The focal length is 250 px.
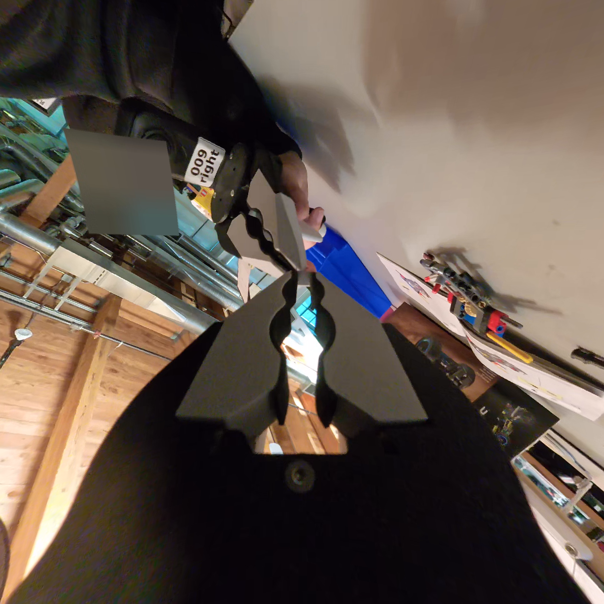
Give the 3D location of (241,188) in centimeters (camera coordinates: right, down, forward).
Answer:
(-5.2, -9.6, 21.4)

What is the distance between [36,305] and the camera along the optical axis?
2.923 metres

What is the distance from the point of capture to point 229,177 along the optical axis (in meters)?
0.226

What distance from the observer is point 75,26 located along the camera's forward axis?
17.8 centimetres

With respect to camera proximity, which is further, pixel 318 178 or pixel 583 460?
pixel 583 460

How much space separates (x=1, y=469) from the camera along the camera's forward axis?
1866mm

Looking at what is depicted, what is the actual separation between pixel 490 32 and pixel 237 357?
4.94 inches

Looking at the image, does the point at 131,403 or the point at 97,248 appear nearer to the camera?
the point at 131,403

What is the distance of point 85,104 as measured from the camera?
8.88 inches

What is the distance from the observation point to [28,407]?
7.476ft

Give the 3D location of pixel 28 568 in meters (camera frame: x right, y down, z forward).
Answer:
(-1.554, 1.514, 1.439)

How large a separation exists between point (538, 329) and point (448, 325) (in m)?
0.161

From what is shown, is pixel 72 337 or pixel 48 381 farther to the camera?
pixel 72 337

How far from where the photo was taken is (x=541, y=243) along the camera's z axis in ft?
0.407

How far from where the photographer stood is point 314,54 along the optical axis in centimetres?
14.4

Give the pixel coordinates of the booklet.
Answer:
(510,369)

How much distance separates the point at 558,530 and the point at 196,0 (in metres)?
0.689

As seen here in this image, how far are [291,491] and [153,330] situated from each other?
5.088 metres
